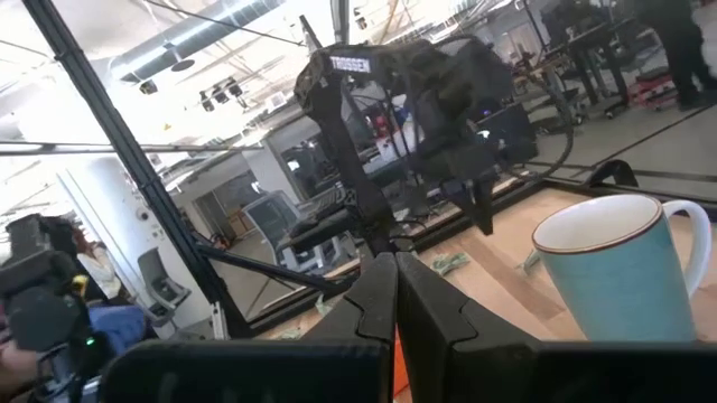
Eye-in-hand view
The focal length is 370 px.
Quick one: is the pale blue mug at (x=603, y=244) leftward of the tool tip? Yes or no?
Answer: No.
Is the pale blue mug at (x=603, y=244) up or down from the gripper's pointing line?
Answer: Down.
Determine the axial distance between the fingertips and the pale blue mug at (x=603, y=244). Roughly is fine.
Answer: 14 cm.
